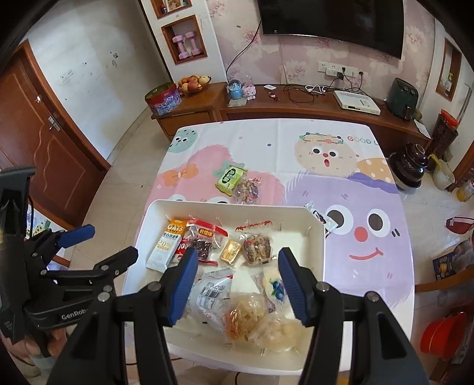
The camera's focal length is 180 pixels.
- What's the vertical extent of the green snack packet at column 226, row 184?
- 1.8 centimetres.
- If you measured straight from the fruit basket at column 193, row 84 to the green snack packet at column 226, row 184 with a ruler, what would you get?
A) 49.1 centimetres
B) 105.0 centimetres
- B
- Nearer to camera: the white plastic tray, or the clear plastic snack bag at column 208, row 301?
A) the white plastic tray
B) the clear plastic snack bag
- B
